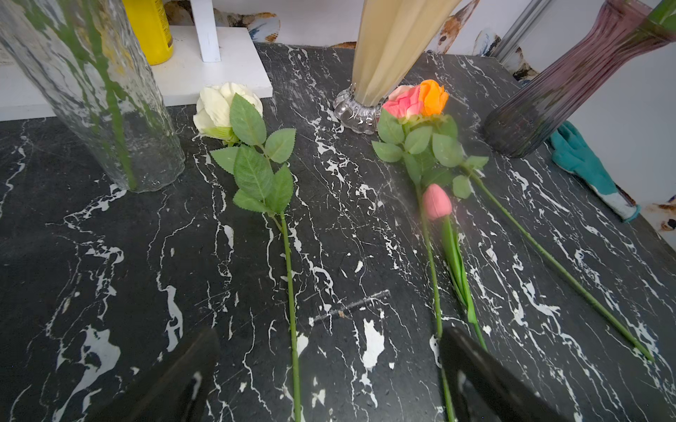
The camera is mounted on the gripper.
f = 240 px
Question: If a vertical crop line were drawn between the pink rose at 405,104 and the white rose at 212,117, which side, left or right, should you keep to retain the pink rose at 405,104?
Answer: right

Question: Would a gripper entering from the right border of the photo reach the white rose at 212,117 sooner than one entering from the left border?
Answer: no

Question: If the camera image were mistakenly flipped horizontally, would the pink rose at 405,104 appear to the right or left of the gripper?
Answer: left

